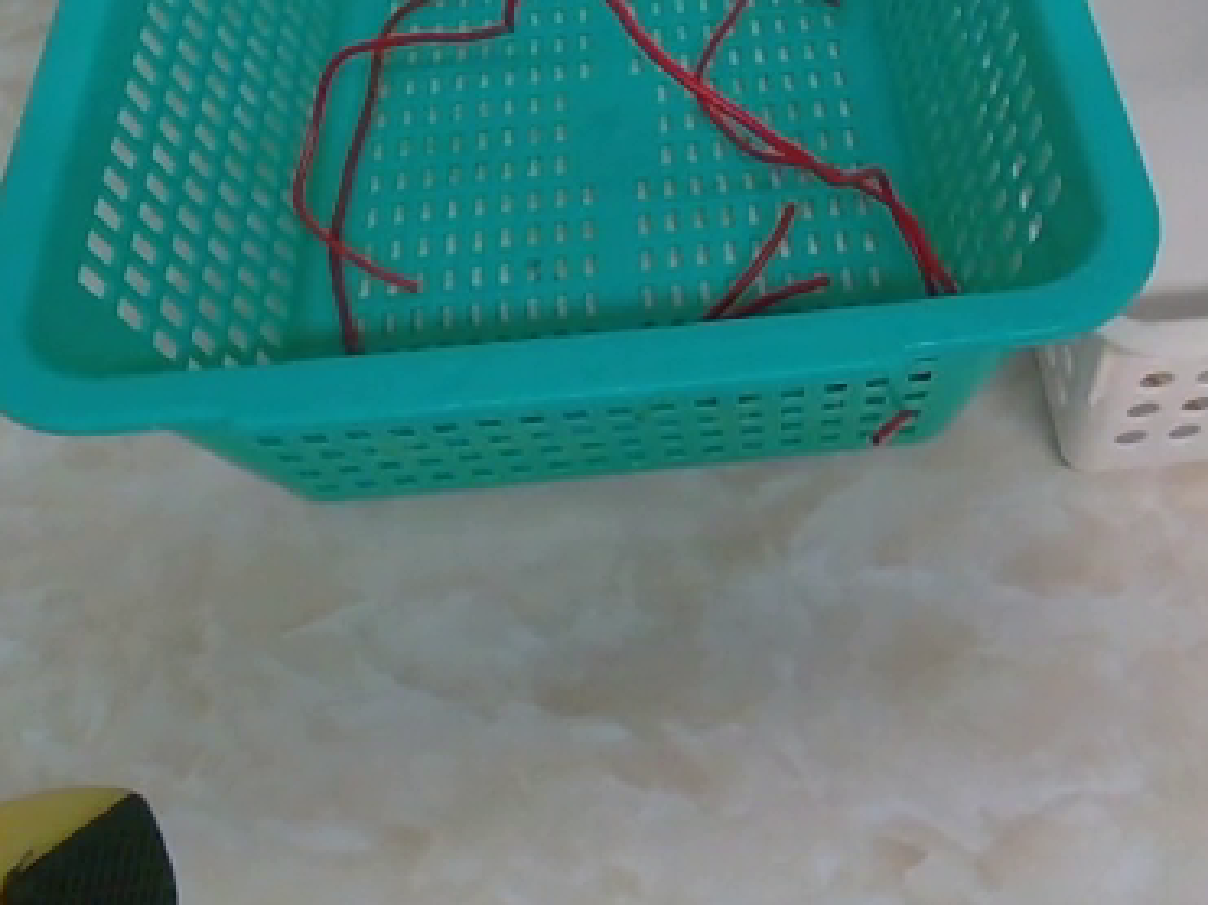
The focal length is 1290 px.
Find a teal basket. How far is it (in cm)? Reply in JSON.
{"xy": [555, 304], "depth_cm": 40.1}
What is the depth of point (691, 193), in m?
0.426
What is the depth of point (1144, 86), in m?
0.447
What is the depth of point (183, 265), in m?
0.340
